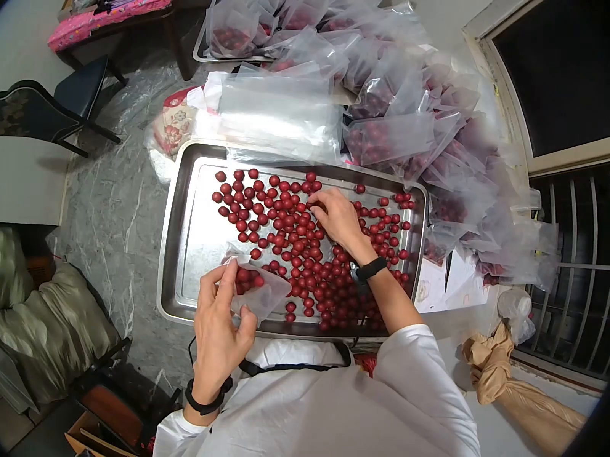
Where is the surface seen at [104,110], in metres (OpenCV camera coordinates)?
(-1.400, -0.849, 1.035)

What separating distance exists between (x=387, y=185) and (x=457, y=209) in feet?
0.625

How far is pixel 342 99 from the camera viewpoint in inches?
21.20

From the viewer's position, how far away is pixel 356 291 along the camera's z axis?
1.649ft

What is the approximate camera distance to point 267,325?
53.5cm

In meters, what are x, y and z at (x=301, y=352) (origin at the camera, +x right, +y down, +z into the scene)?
(-0.002, 0.243, 0.416)

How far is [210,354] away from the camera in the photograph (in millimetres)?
227

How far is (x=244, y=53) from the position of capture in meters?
0.435

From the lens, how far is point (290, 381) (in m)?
0.310

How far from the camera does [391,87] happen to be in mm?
432

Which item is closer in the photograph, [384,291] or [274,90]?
[384,291]

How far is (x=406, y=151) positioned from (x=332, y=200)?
20.0 centimetres

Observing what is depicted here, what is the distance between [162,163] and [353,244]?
75.3cm

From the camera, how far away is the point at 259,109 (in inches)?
17.79

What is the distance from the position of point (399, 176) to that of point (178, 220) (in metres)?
0.501

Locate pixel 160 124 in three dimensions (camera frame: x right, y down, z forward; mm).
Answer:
(-526, -388, 683)

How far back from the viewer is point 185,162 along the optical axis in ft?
1.435

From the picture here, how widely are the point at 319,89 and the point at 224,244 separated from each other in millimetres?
387

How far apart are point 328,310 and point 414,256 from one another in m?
0.254
